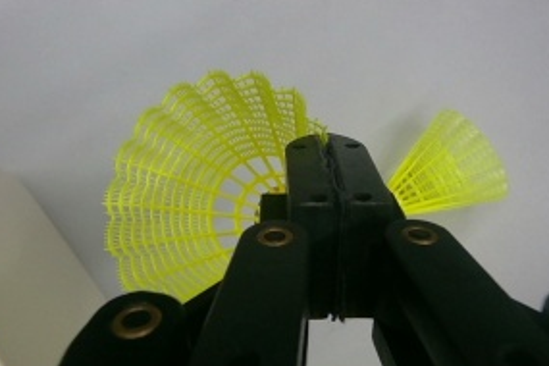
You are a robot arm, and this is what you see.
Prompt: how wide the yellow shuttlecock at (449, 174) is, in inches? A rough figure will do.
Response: 2 inches

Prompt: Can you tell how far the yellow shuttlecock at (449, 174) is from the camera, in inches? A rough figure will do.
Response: 9 inches

